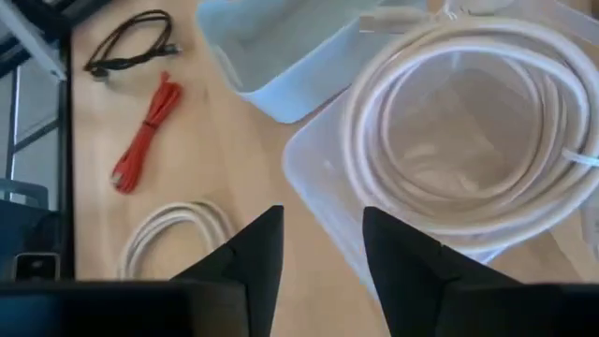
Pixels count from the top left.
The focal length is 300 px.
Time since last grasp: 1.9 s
**Question:** Judging from the image, how far is the cream-white coil at (469, 131) from pixel (74, 67) in centimeters?
**Answer:** 59.4

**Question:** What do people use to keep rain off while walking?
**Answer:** An umbrella

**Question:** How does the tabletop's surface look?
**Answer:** Plain, light tan

**Question:** What depth would a depth sensor at the camera report for pixel (26, 99) in centimeters?
**Answer:** 52.7

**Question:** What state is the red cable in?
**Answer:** Folded into a bundle

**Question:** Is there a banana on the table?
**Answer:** No, there is no banana in view.

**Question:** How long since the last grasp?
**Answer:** The last grasp was 1.9 s ago.

